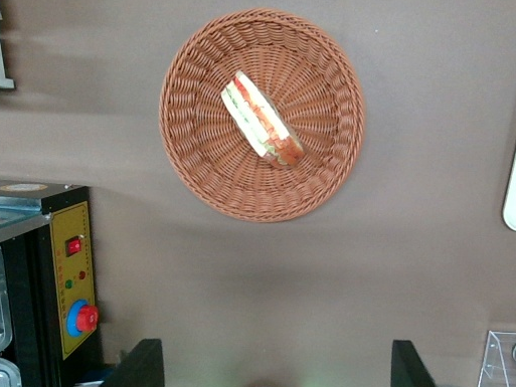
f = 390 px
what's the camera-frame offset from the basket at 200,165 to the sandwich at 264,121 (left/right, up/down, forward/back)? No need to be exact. Right 109 millimetres, up 43 millimetres and back 97 millimetres
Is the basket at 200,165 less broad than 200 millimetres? No
